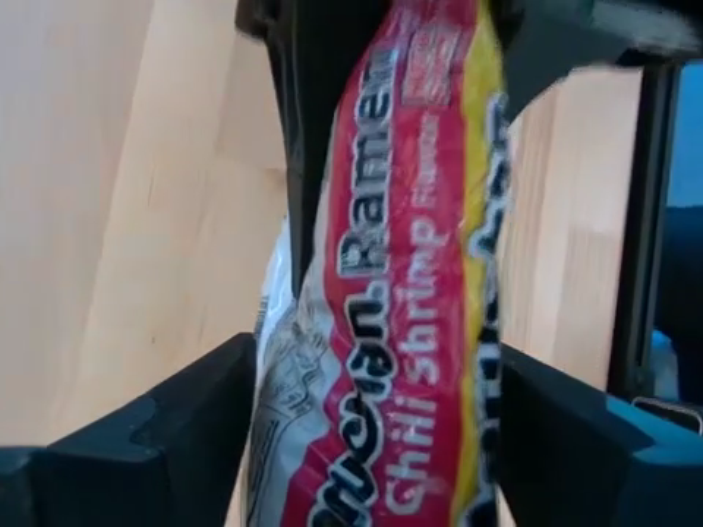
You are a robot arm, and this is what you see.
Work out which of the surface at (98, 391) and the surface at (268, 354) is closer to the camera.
surface at (268, 354)
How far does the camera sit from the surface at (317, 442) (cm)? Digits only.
7.6
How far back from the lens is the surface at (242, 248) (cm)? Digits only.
26.6
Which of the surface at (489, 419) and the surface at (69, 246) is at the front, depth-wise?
surface at (489, 419)
